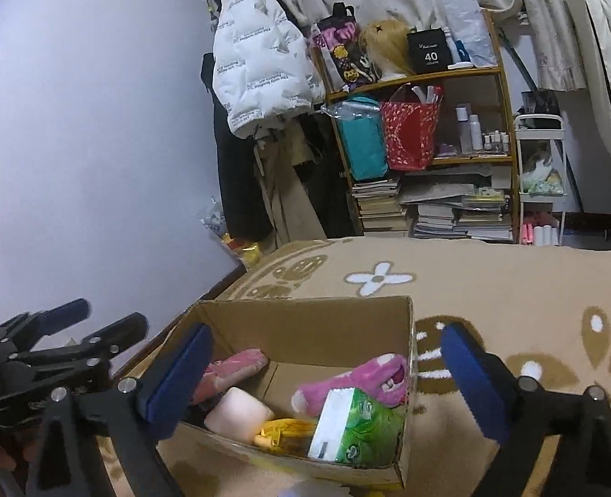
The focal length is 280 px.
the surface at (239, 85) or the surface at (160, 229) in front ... the surface at (239, 85)
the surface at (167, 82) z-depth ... 104 cm
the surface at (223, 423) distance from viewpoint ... 21 cm
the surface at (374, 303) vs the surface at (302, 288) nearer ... the surface at (374, 303)
